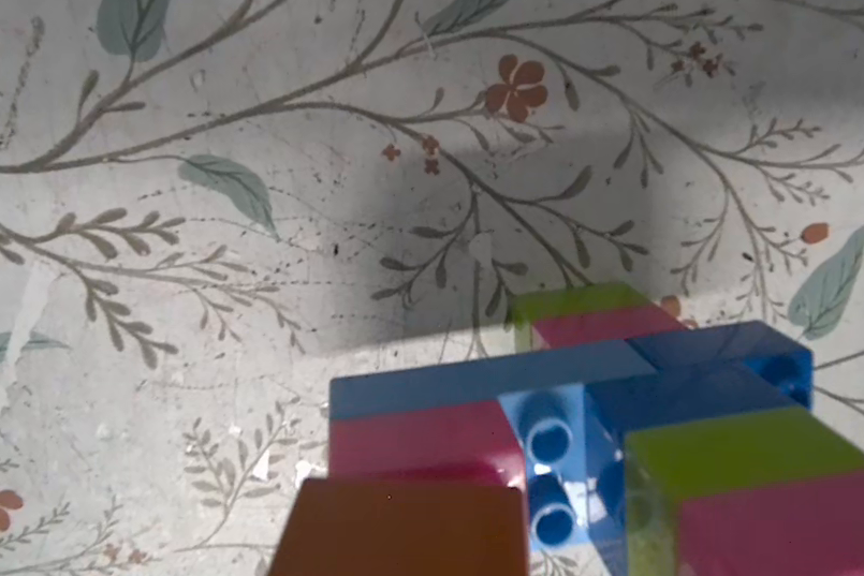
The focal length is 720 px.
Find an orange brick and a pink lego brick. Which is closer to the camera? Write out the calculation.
Orange brick: pixel (400, 561), depth ≈ 8.8 cm
Pink lego brick: pixel (615, 324), depth ≈ 16.5 cm
Depths: 8.8 < 16.5
Closer: orange brick
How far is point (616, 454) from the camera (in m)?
0.120
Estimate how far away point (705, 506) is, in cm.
9.7
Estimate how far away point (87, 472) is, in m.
0.182
